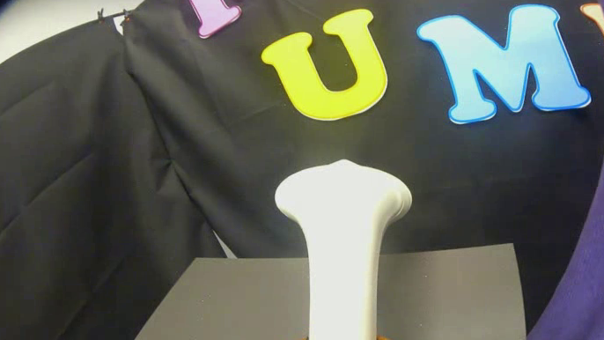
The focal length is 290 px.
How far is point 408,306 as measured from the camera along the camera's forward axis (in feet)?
0.754

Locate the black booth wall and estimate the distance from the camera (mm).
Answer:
(136, 181), 856 mm

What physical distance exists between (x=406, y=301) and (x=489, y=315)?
0.277 feet

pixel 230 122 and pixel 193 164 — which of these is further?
pixel 193 164

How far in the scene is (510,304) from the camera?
0.175 meters

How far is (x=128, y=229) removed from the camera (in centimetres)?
80.6

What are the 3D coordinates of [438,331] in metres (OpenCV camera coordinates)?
(0.114, 0.155, 0.188)

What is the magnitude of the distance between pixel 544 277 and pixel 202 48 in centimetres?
130.9

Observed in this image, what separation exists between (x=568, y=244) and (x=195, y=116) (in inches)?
47.26

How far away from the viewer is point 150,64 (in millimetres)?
832

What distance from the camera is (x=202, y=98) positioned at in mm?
835

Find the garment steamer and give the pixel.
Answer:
(341,288)

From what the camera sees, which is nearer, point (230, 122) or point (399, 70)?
point (399, 70)

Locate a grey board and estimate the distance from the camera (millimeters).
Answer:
(445, 305), 211 millimeters

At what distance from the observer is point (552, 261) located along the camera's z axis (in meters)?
0.558

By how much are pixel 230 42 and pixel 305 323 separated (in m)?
0.800

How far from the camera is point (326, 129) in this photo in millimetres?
749

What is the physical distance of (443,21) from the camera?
523 millimetres

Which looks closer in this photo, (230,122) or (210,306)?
(210,306)

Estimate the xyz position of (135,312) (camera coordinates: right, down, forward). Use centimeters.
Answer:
(-58.9, 50.3, 74.0)
